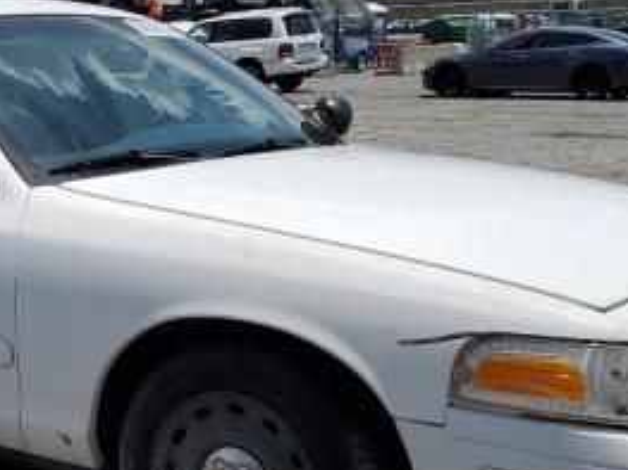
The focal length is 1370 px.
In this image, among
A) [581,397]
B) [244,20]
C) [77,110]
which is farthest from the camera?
[244,20]

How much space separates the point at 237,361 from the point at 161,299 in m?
0.25

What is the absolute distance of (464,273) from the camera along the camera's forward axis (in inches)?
125

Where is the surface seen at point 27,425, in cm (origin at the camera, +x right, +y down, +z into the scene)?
(-78, 52, 367)

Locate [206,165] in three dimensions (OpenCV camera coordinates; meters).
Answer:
(-0.31, -0.20, 3.98)

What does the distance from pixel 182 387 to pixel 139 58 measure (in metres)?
1.48

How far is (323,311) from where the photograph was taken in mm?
3210

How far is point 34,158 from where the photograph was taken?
3.81 metres

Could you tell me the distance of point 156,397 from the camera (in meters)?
3.44

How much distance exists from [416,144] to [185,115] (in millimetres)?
12608

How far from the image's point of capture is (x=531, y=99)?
89.9 ft

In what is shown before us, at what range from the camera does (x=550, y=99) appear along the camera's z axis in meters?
27.1

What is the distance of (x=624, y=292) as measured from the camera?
3164 mm

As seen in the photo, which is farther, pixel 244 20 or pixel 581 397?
pixel 244 20

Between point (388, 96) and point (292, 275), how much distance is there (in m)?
25.5

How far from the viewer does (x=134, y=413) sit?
349 cm

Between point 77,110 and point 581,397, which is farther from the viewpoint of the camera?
point 77,110

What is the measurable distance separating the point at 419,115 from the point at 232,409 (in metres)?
19.5

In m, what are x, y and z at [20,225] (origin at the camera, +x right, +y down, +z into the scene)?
(-0.78, -0.03, 3.62)

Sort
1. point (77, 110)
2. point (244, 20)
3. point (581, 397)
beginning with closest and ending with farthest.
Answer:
point (581, 397) < point (77, 110) < point (244, 20)

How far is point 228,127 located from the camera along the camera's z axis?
4.40 metres

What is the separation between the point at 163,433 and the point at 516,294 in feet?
3.17
